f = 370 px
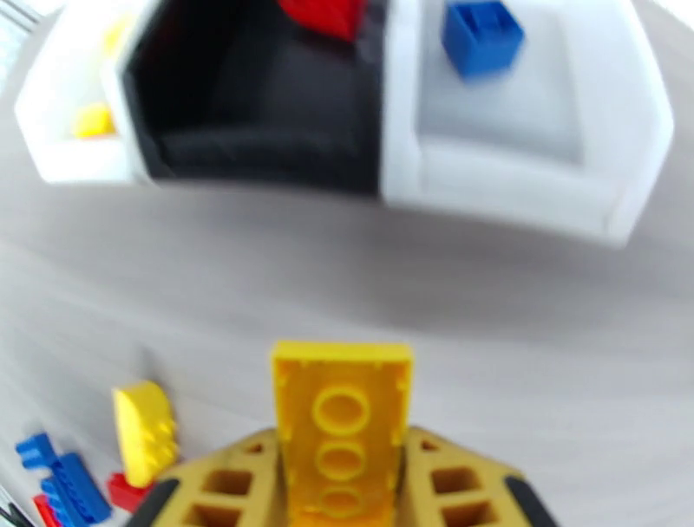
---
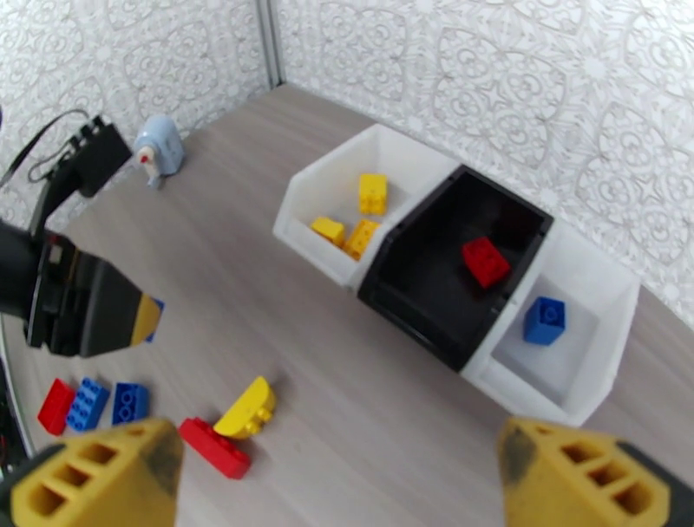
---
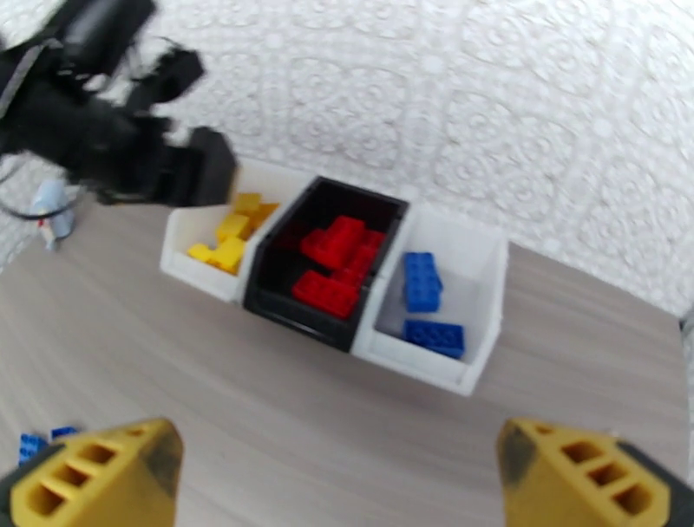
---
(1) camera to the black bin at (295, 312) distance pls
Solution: Around 34.6 centimetres
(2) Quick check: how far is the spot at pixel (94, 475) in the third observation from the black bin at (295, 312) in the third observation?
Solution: Around 29.4 centimetres
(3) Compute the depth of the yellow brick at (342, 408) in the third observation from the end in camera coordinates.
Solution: Around 7.9 centimetres
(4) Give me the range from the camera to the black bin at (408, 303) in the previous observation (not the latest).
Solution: Around 31.3 centimetres
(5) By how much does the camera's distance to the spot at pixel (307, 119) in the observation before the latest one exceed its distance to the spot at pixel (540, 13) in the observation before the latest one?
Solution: Around 29.7 centimetres
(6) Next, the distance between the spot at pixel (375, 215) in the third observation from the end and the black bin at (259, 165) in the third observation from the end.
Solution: Around 6.1 centimetres
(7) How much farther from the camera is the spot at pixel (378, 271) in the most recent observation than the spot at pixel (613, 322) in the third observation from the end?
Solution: 18.4 centimetres
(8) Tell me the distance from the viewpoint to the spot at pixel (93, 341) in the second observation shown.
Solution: Around 16.8 centimetres
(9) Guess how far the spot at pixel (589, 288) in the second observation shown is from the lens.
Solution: Around 32.4 centimetres
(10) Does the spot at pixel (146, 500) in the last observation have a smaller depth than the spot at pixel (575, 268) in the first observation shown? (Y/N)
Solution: Y
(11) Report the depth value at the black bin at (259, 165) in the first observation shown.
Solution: Around 15.1 centimetres
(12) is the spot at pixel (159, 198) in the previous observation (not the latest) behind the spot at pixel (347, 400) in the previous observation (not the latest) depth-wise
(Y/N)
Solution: Y
